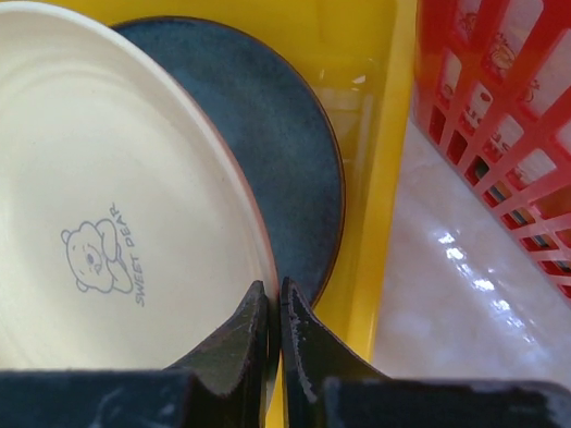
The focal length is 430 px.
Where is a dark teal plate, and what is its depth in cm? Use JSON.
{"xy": [268, 113], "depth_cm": 23.4}
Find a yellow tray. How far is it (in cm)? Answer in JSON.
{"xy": [339, 22], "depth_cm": 21.8}
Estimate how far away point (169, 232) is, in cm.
16.5
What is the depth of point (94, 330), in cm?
19.7
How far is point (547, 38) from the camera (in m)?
0.099
